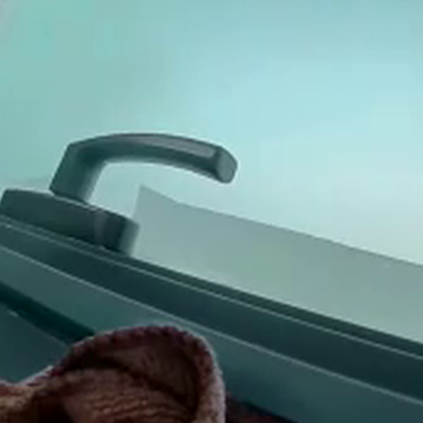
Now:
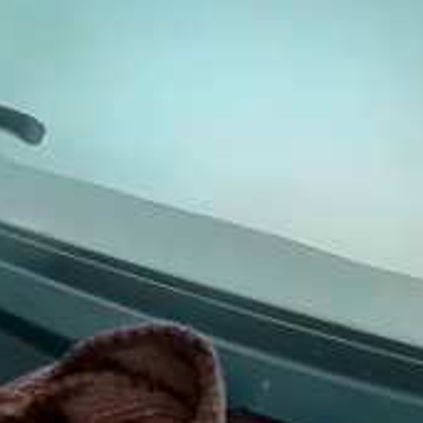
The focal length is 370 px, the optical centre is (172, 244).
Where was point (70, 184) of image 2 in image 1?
[243, 226]
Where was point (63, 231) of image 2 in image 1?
[238, 280]
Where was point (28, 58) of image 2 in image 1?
[172, 87]
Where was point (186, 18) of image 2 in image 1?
[356, 41]
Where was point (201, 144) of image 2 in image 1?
[399, 180]
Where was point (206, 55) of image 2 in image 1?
[388, 81]
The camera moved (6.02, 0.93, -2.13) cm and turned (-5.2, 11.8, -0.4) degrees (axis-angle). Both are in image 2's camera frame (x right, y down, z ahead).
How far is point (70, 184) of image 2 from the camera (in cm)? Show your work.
Match in image 1: (243, 226)
Lens distortion: small
Corrected for the turn = (243, 226) rotated by (5.2, -11.8, 0.4) degrees = (166, 193)
Disparity in x = 166 - 70 = 96 px
Pixels from centre = 166 - 172 = -6 px
Depth = (focal length * move right - pixels from centre * move ahead) / disparity = (370 * 6.02 - (-6) * (-2.13)) / 96 = (2227.4 - 12.78) / 96 = 2214.62 / 96 = 23.1 cm
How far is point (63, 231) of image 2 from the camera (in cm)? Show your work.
Match in image 1: (238, 280)
Lens distortion: small
Corrected for the turn = (238, 280) rotated by (5.2, -11.8, 0.4) degrees = (161, 246)
Disparity in x = 161 - 63 = 98 px
Pixels from centre = 161 - 172 = -11 px
Depth = (focal length * move right - pixels from centre * move ahead) / disparity = (370 * 6.02 - (-11) * (-2.13)) / 98 = (2227.4 - 23.43) / 98 = 2203.97 / 98 = 22.5 cm
